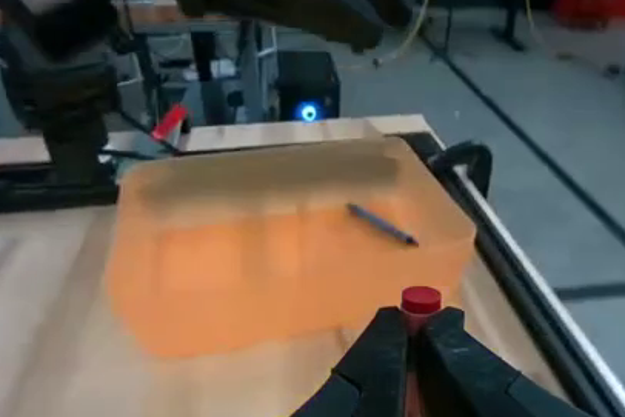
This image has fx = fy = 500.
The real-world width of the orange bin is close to 26 centimetres.
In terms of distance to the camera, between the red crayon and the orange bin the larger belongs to the orange bin.
